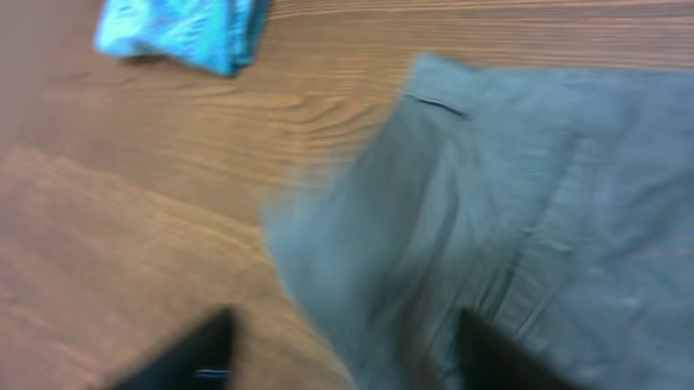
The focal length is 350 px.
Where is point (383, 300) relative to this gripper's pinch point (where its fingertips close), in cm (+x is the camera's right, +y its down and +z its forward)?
(2.6, 3.6, 13.7)

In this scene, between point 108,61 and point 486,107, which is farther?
point 108,61

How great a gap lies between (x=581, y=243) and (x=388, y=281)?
115mm

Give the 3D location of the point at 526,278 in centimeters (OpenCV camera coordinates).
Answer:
(10.6, 5.0, 20.3)

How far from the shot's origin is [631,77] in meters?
0.213

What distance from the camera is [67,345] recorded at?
1.109ft

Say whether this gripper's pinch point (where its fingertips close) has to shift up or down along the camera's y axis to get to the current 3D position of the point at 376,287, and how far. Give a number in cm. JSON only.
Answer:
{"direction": "down", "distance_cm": 2.8}

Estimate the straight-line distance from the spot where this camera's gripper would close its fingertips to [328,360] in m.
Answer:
0.160

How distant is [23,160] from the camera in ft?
1.582

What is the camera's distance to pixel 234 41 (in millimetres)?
337

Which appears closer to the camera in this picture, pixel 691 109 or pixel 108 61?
pixel 691 109

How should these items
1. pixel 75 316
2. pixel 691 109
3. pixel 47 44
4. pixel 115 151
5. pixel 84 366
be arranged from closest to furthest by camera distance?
pixel 691 109 < pixel 84 366 < pixel 75 316 < pixel 115 151 < pixel 47 44

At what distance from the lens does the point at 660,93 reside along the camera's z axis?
0.670 feet

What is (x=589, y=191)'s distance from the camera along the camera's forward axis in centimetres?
20.4

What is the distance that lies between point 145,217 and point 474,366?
350 mm

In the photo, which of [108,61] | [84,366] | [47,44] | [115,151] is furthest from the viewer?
[47,44]

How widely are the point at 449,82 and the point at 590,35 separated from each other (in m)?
0.093

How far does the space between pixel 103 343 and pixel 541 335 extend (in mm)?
359

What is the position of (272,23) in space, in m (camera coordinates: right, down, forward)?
(-0.073, -0.175, 0.359)

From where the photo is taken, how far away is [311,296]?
253 mm

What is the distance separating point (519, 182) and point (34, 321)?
0.484 m

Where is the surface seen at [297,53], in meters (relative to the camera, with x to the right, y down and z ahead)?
(-0.044, -0.132, 0.332)

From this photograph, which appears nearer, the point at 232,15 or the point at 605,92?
the point at 605,92

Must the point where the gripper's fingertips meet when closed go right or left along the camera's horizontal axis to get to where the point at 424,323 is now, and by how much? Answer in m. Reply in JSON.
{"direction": "right", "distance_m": 0.050}

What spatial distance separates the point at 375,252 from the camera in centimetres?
24.4

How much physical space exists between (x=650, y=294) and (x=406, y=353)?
0.134 meters

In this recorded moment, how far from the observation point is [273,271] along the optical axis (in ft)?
0.891
